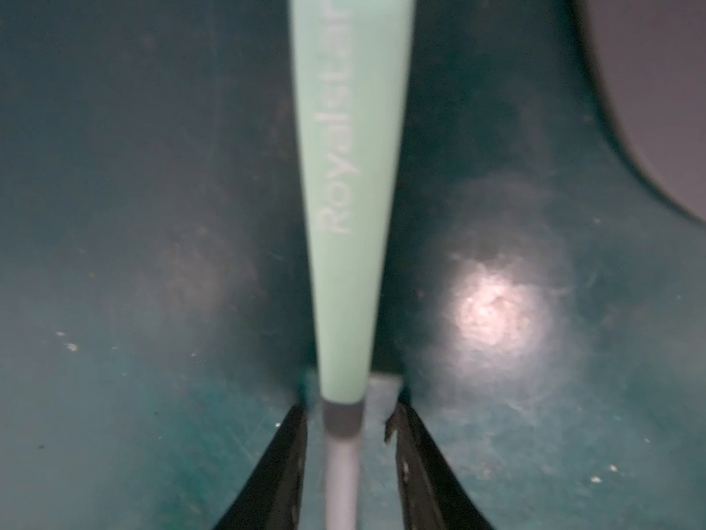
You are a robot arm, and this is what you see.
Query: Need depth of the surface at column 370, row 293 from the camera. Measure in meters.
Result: 0.071
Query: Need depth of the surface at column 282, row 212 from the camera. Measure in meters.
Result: 0.068
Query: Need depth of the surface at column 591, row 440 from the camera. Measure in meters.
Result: 0.091
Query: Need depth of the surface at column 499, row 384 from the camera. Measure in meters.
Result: 0.084
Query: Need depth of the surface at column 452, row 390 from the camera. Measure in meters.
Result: 0.088
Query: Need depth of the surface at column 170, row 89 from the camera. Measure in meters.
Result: 0.059
